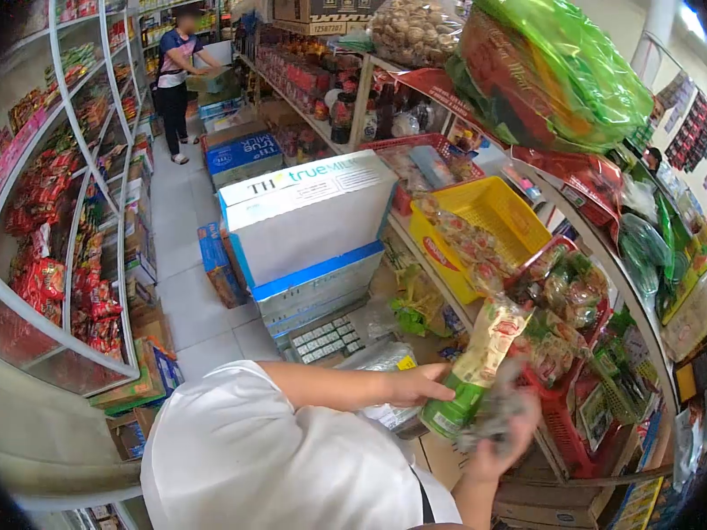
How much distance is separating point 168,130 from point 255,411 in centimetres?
287.2

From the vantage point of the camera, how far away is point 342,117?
0.797 meters

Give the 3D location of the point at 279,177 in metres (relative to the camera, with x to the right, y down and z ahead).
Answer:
(-0.164, -0.193, 0.570)

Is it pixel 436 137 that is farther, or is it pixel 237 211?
pixel 436 137

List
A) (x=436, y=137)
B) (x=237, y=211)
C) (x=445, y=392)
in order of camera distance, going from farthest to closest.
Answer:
(x=436, y=137) > (x=237, y=211) > (x=445, y=392)

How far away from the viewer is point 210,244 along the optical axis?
1.166 metres

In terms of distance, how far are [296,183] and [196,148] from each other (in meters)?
2.417

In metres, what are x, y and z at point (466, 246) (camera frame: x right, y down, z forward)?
(0.220, -0.035, 0.494)

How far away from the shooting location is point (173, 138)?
203.1 centimetres

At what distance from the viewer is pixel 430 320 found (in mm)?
865

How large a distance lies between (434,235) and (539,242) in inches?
17.19

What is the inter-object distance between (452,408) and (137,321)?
126.1 centimetres

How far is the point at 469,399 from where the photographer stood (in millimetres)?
284

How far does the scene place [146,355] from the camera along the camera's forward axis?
34.04 inches

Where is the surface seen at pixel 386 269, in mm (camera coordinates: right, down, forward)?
(127, 17, 1032)

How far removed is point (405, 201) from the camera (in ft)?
2.304

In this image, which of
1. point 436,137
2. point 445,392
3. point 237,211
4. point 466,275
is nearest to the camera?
point 445,392

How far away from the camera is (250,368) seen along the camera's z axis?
328 millimetres

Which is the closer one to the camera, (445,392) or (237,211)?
(445,392)

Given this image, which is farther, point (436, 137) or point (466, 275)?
point (436, 137)

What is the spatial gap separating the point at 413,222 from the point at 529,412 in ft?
1.747

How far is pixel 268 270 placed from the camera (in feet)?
2.143

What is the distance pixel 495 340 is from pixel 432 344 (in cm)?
70.5
